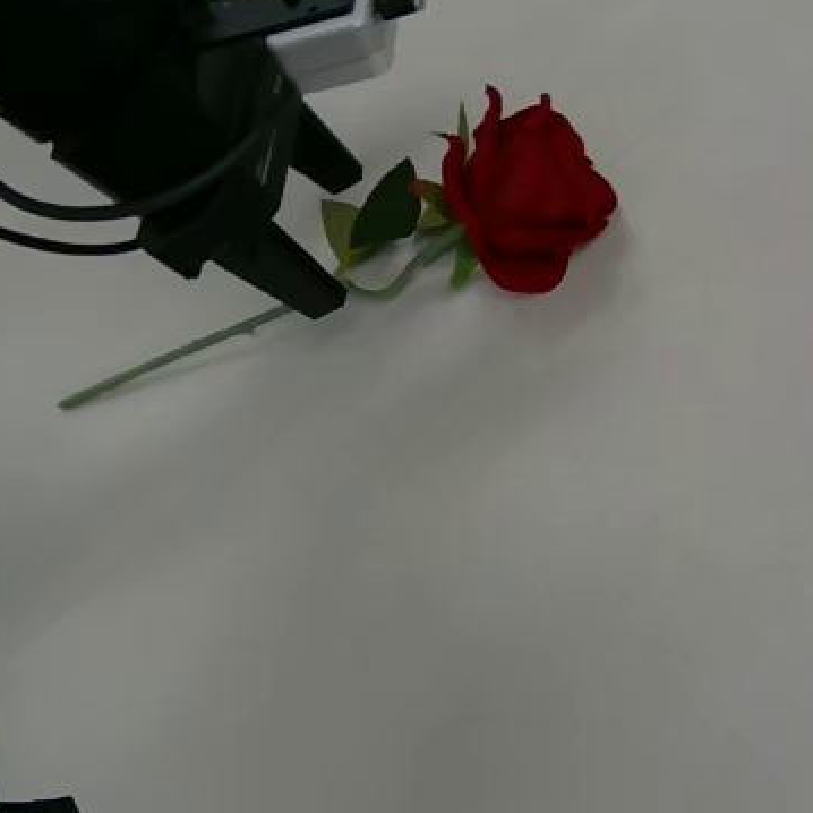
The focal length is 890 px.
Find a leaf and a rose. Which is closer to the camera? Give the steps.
Leaf: at (392, 209), depth ≈ 44.6 cm
Rose: at (528, 193), depth ≈ 38.2 cm
Compare the depths: 38.2 < 44.6
Answer: rose
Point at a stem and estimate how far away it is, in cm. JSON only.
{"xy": [250, 324], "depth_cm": 48.7}
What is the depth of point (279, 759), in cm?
39.2
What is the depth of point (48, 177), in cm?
60.1
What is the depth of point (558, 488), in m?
0.39
